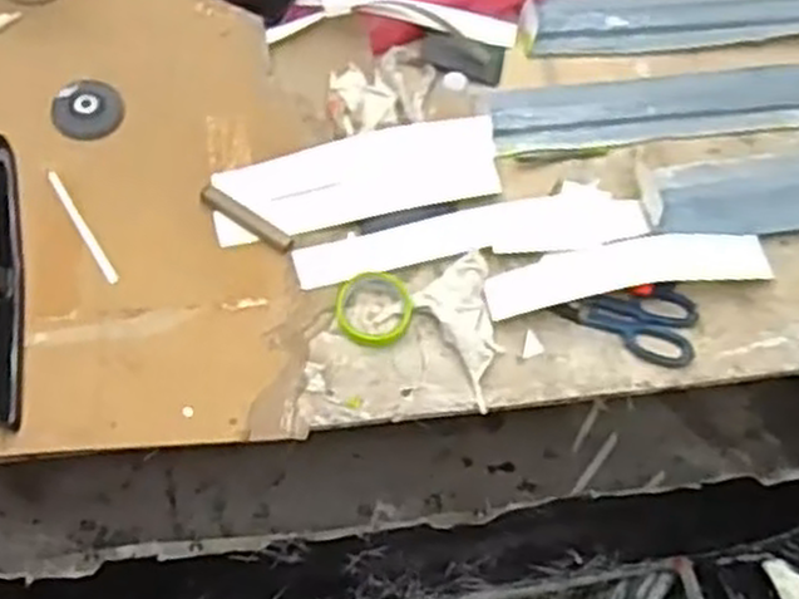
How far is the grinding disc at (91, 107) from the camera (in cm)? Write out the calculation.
Edges: (50, 112), (124, 112)
Real size ≈ 9.5 cm
Size in the image = 124 - 50 = 74 px
Focal length ≈ 960 px
Distance = focal length × real size / size in the image = 960 × 9.5 / 74 = 123.2 cm
